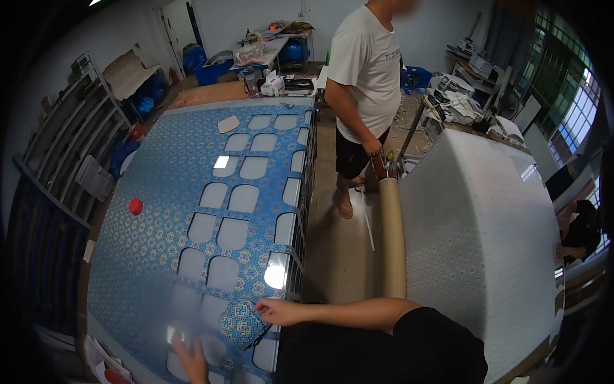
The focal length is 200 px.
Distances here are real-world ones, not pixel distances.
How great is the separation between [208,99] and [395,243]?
166.6 cm

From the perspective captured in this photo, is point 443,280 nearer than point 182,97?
Yes

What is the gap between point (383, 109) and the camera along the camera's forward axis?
0.84 metres

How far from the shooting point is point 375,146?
92.6 centimetres

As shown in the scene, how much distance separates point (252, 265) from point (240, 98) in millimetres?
1050

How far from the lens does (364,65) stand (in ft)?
2.13

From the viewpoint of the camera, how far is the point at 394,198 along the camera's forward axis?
1435mm

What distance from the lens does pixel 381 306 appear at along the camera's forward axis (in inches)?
14.67

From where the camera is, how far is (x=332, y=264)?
151.3 centimetres

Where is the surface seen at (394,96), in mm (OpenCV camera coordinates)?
(412, -448, 805)

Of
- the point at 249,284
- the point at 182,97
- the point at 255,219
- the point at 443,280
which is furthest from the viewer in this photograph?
the point at 182,97

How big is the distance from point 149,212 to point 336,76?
1.05 m

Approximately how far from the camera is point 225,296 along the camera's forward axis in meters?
0.58

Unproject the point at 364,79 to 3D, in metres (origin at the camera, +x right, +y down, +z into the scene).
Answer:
(0.239, -0.469, 0.721)

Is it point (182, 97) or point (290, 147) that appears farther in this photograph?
point (182, 97)

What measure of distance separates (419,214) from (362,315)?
1023 millimetres

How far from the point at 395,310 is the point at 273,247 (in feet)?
1.48

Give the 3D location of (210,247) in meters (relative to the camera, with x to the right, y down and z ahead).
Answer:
(-0.366, 0.210, 0.679)

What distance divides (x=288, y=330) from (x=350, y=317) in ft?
0.96

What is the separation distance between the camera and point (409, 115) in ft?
7.30

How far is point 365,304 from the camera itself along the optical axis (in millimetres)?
385

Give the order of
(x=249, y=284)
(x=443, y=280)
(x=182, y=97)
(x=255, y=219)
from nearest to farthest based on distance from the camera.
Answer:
(x=249, y=284)
(x=255, y=219)
(x=443, y=280)
(x=182, y=97)

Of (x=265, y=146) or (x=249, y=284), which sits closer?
(x=249, y=284)
